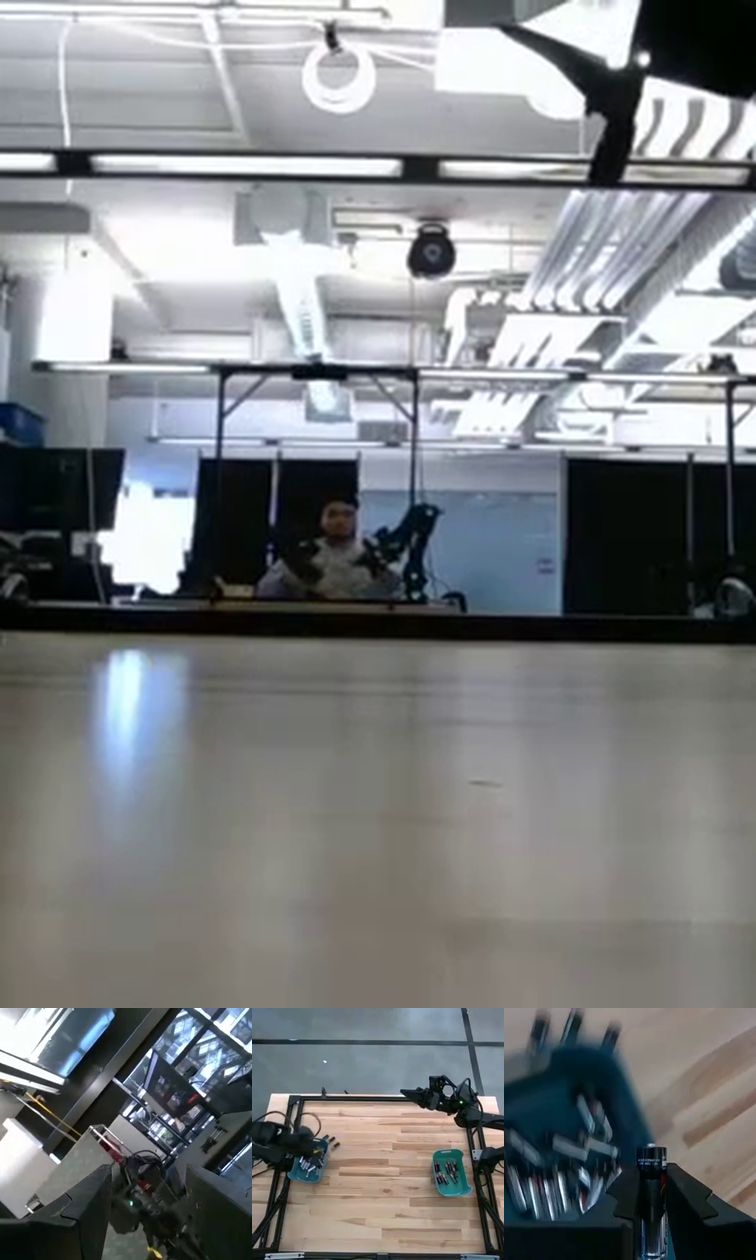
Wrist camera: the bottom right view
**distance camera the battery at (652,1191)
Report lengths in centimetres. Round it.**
9 cm

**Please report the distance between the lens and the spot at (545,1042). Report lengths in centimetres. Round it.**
24 cm

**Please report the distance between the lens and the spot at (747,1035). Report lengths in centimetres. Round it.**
29 cm

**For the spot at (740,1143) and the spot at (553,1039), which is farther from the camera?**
the spot at (740,1143)

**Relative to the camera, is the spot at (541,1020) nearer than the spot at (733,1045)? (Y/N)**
Y

